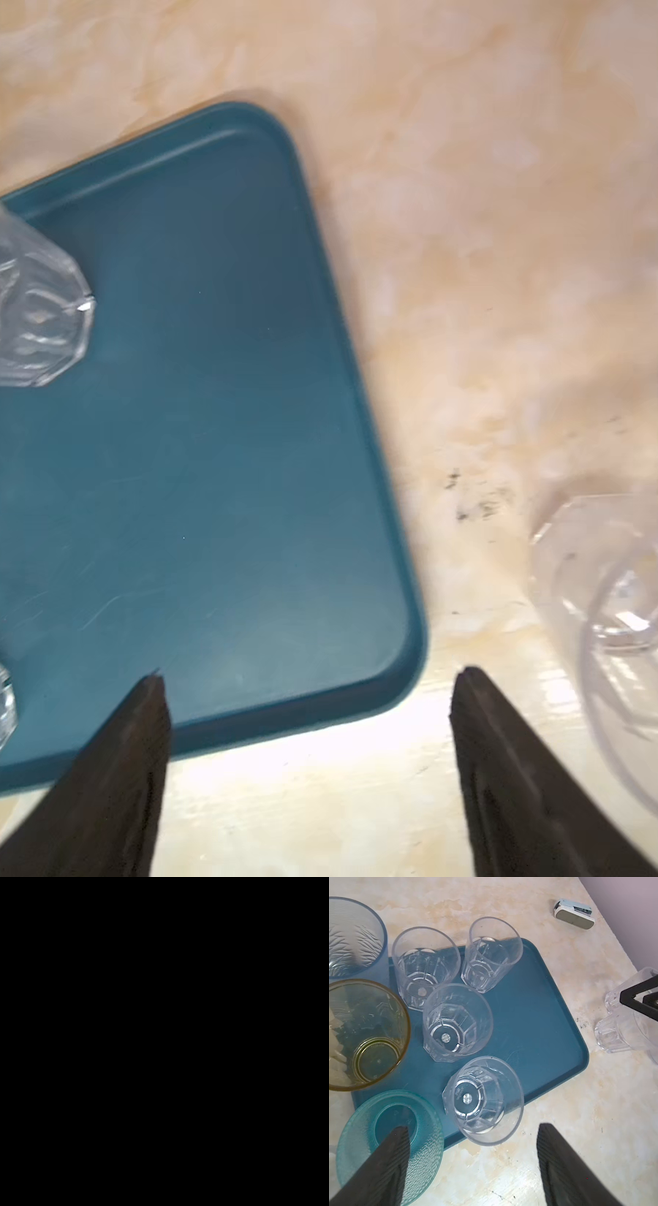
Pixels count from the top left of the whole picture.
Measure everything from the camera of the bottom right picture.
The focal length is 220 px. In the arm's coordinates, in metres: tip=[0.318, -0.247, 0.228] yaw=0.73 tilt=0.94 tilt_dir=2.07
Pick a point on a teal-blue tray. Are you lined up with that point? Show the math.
Teal-blue tray: at (536, 1033)
Going straight down, the gripper lands at: (434, 1131)
Error right in the image: about 0.190 m
Error up in the image: about 0.144 m
Image right, in the arm's axes = (cos(yaw), sin(yaw)) = (cos(0.73), sin(0.73)) = (0.745, 0.667)
Image up, in the arm's axes = (-sin(yaw), cos(yaw)) = (-0.667, 0.745)
Move = error right * image right + error up * image up = 0.190 * (0.745, 0.667) + 0.144 * (-0.667, 0.745) = (0.046, 0.234) m
Target = tip + move = (0.318, -0.247) + (0.046, 0.234) = (0.364, -0.013) m
Length of the move = sqrt(0.046^2 + 0.234^2) = 0.238 m
Lined up (within 0.02 m)? 0.238 >= 0.02, so no
